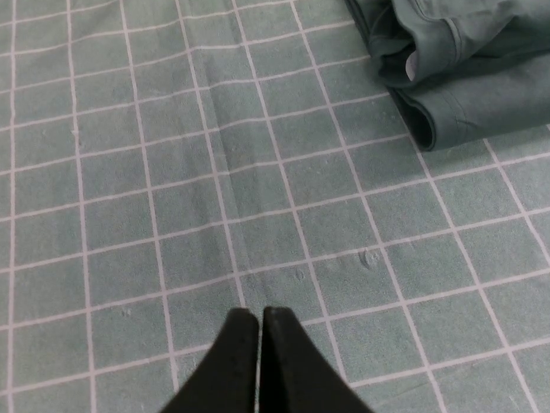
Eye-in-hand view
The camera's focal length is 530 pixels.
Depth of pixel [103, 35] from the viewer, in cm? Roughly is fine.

44 cm.

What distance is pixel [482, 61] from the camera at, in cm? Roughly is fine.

39 cm.

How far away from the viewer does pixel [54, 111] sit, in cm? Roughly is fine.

40 cm.

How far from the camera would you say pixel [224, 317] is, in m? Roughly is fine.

0.32 m.

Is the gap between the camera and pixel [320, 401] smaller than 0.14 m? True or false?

True.

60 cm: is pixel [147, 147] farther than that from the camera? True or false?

False.

